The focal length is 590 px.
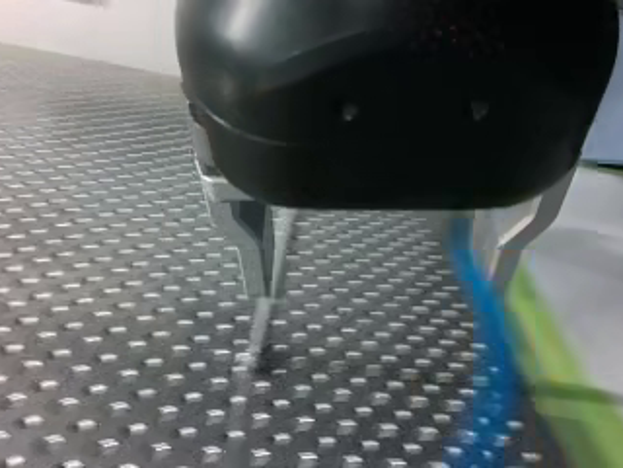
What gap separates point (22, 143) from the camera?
1.465 ft

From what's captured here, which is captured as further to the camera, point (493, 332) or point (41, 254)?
point (493, 332)

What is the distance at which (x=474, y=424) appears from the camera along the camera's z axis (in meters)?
0.285

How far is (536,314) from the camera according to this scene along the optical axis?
0.389m

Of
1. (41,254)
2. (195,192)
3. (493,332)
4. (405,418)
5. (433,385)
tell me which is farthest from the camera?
(195,192)

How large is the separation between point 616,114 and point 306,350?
73.8cm

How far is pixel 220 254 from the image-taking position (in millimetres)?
370

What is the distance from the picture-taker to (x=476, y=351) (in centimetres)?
33.7

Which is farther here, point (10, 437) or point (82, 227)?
point (82, 227)

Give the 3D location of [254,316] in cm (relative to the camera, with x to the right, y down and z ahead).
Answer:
(-3.1, 4.5, 32.1)

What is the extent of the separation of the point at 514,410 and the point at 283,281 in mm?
149

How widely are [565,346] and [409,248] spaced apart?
12.4 cm

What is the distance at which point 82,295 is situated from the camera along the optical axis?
30.8 centimetres

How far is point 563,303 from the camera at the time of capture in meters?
0.415

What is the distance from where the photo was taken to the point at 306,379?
0.290 m

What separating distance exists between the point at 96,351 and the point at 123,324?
2.3cm

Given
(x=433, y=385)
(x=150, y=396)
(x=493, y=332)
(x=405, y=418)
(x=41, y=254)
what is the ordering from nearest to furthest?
(x=150, y=396) → (x=405, y=418) → (x=433, y=385) → (x=41, y=254) → (x=493, y=332)

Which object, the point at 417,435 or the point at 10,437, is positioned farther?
the point at 417,435

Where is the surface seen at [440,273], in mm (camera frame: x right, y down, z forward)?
(90, 28, 408)

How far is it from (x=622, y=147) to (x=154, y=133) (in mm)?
622

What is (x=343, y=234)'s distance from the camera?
42.7 centimetres

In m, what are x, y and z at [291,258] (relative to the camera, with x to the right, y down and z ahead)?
(-0.013, 0.016, 0.384)

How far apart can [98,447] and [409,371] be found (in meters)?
0.156
